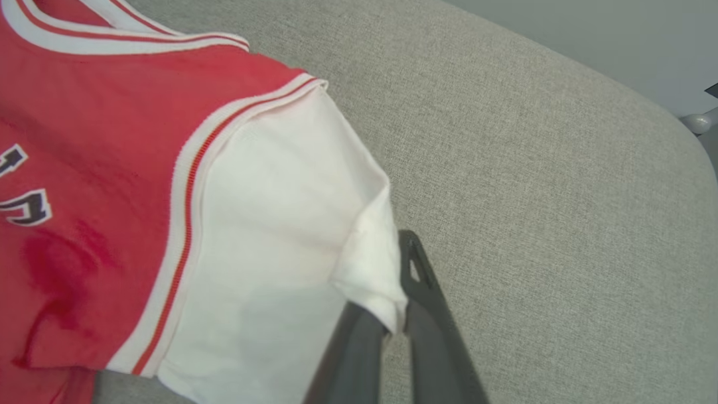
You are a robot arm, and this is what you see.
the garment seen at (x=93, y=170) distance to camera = 6 inches.
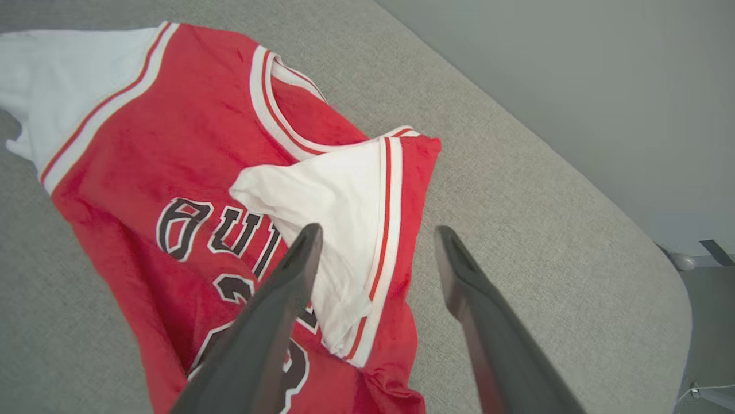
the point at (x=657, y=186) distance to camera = 16 inches.
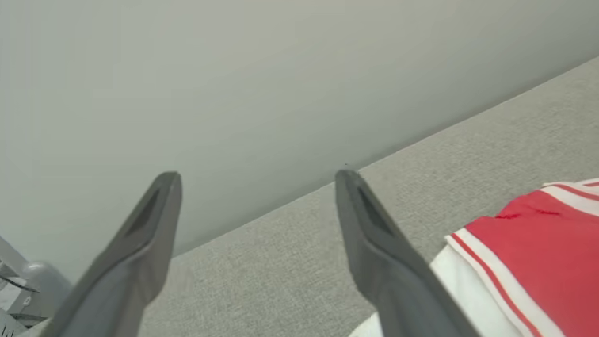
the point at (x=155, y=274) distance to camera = 3 inches.
